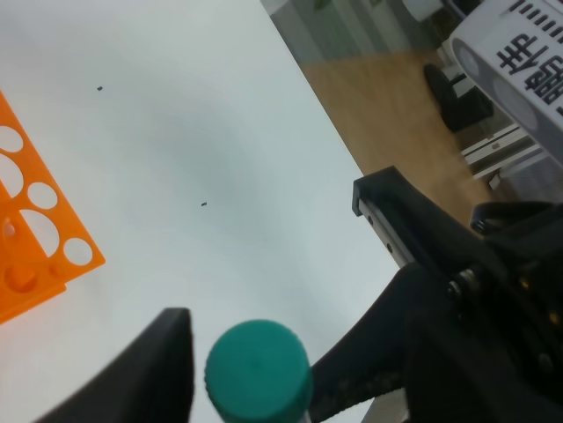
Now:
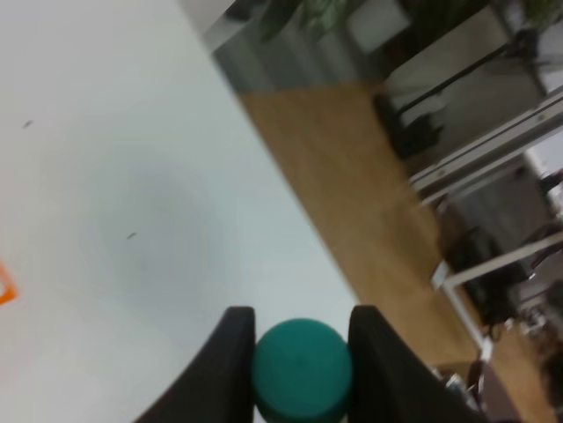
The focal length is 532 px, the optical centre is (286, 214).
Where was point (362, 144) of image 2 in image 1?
[413, 116]
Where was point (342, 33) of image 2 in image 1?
[393, 0]
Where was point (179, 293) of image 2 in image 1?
[250, 263]
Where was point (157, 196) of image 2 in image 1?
[227, 164]
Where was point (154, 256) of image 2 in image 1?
[225, 225]
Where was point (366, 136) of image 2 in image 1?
[417, 107]
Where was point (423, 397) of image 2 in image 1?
on the gripper
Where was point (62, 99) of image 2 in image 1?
[134, 62]
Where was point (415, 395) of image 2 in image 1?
on the gripper
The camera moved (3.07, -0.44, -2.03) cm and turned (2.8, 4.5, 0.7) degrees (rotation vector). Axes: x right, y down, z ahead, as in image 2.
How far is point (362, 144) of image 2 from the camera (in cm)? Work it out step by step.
Match in image 1: (413, 116)
Lens distortion: small
Corrected for the turn = (413, 116) rotated by (-2.8, -4.5, -0.7) degrees = (368, 143)
Disparity in x = 368 − 362 = 6 px, too small to triangulate
Depth ≈ 355.5 cm
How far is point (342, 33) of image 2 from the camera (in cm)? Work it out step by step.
Match in image 1: (393, 0)
Lens distortion: small
Corrected for the turn = (393, 0) rotated by (-2.8, -4.5, -0.7) degrees = (346, 31)
Disparity in x = 346 − 342 = 4 px, too small to triangulate
Depth ≈ 451.4 cm
